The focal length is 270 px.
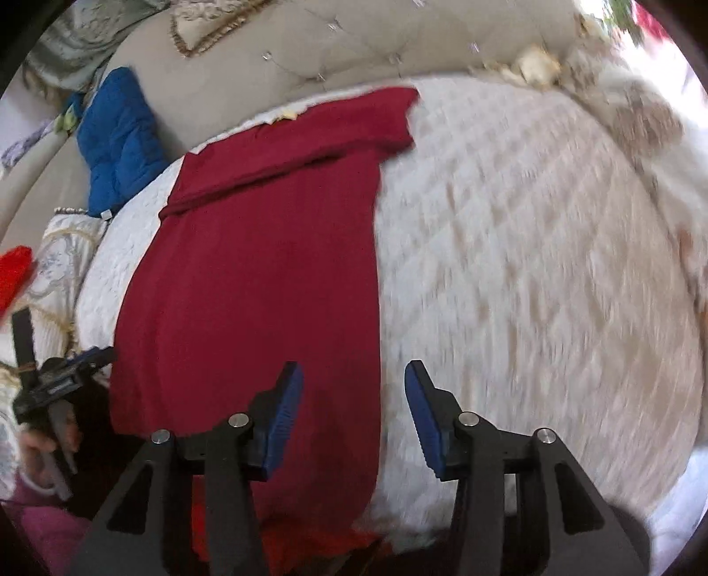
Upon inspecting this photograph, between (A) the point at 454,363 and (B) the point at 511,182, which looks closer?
(A) the point at 454,363

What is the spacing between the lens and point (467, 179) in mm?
190

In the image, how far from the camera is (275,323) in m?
0.17

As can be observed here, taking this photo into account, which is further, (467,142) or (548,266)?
(467,142)

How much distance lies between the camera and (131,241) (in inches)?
15.92

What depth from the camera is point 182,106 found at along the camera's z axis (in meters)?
0.50

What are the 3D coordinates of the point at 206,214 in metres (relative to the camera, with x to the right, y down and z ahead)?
(-0.176, -0.099, 0.280)

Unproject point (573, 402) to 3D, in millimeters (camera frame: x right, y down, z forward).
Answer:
(110, 53, 97)

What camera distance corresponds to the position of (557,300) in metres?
0.12

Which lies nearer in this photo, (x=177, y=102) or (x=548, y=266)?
(x=548, y=266)

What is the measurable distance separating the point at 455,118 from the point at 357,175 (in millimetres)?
146

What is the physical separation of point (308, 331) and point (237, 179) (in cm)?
22.3

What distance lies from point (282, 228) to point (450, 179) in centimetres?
14.3

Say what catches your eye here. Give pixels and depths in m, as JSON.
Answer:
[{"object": "cover", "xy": [531, 265], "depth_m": 0.139}]

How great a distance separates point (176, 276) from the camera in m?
0.24

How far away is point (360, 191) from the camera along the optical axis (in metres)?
0.21

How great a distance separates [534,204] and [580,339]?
10.4 cm

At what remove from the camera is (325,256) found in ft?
0.62
